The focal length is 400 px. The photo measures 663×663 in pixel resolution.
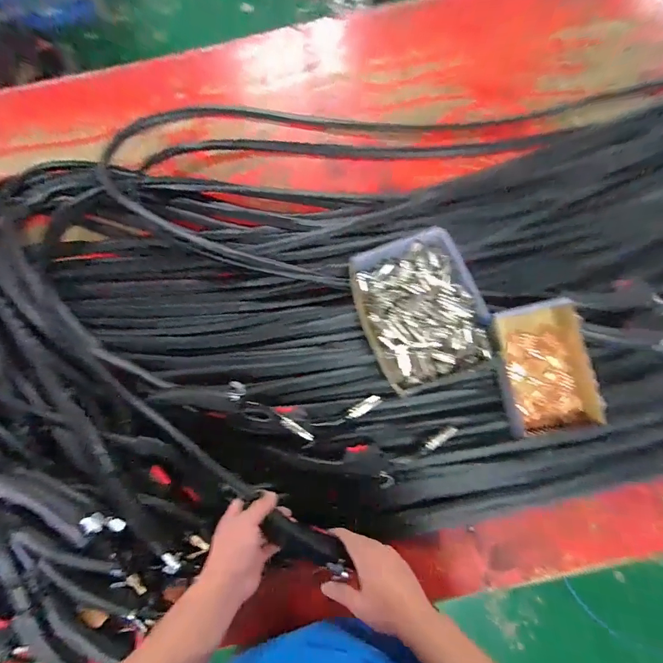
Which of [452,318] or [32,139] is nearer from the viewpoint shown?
[452,318]

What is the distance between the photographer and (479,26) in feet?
3.308

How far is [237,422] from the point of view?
25.54 inches

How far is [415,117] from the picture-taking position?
0.853 meters

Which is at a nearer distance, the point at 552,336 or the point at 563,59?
the point at 552,336

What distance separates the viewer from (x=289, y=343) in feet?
2.419

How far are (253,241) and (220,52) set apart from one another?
53.6cm

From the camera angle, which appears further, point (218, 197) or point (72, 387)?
point (218, 197)

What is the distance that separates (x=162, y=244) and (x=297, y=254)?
11.02 inches

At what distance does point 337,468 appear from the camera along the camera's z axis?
63.1cm

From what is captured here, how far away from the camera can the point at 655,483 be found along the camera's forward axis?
0.663 m

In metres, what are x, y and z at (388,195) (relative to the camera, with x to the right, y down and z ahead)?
(0.124, -0.292, 0.872)

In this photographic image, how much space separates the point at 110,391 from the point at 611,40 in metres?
1.346

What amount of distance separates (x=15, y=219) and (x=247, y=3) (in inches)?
82.79

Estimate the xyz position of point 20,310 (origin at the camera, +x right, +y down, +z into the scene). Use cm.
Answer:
(-57.0, -3.6, 72.4)

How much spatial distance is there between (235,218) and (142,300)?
0.819ft

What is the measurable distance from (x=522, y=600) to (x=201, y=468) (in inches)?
45.65

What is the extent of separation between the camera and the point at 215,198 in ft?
2.788

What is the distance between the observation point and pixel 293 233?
794 mm

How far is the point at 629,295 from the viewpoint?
0.687 m

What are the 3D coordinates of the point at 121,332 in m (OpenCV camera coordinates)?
(-0.388, 0.003, 0.728)

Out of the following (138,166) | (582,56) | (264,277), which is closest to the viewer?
(264,277)

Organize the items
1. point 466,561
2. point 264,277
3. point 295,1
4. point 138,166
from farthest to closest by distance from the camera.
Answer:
point 295,1 → point 138,166 → point 264,277 → point 466,561
